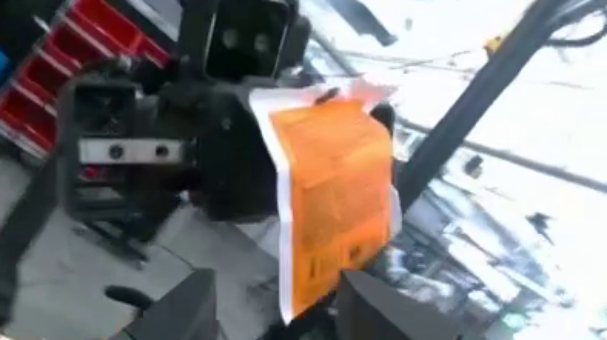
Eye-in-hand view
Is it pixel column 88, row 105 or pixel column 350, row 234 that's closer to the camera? pixel column 350, row 234
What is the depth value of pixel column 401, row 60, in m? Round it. approximately 4.4 meters
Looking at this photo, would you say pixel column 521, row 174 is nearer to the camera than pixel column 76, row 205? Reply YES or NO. NO
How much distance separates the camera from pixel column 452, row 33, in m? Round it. approximately 3.9 meters
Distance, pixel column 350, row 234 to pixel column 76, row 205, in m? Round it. approximately 0.1 meters
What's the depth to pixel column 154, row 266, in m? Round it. approximately 4.1 meters
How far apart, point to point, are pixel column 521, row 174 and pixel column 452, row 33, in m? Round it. approximately 1.3 meters
